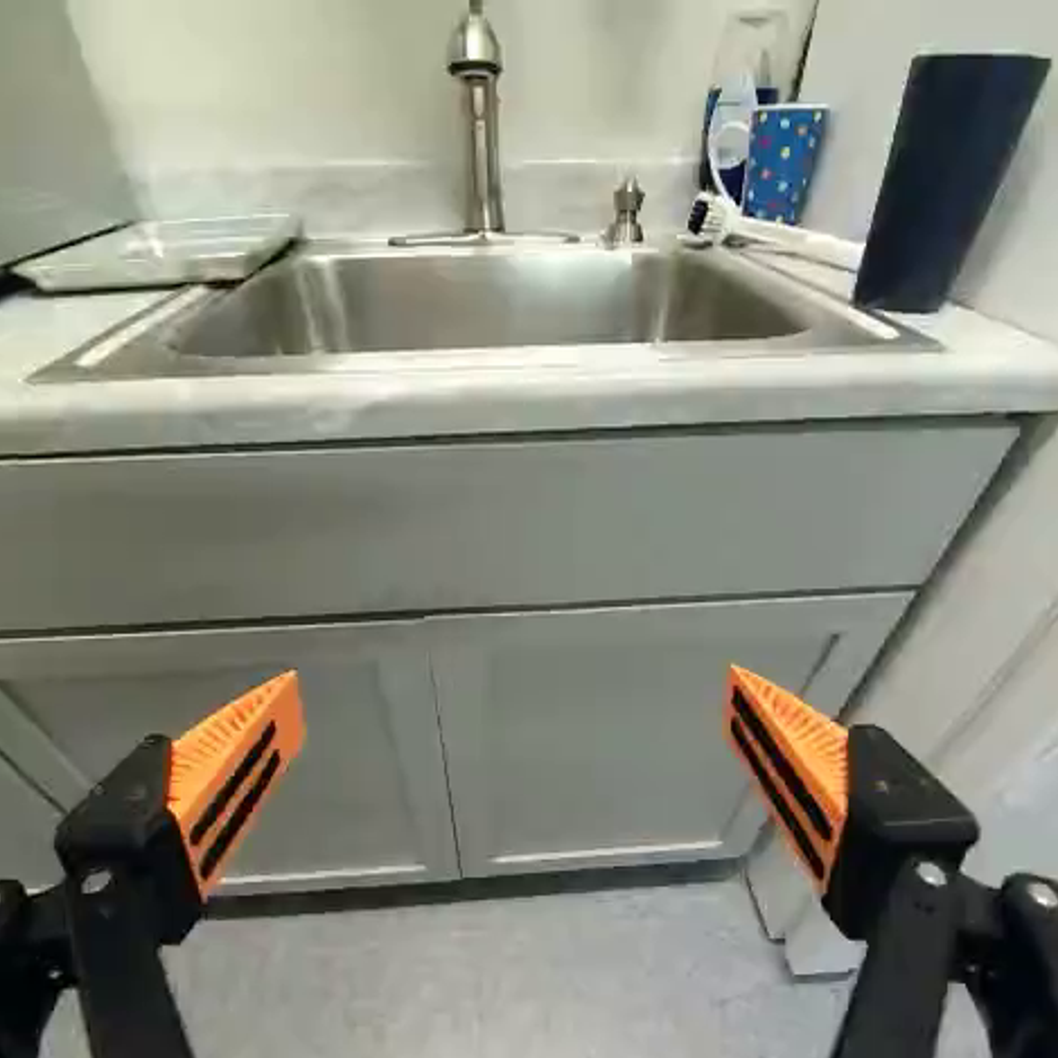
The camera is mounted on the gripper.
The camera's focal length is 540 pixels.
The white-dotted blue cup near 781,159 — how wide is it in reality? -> 7.9 cm.
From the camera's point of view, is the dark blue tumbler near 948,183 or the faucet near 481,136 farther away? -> The faucet.
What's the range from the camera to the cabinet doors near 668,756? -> 67.3 cm.
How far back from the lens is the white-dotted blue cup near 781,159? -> 63.7 cm.
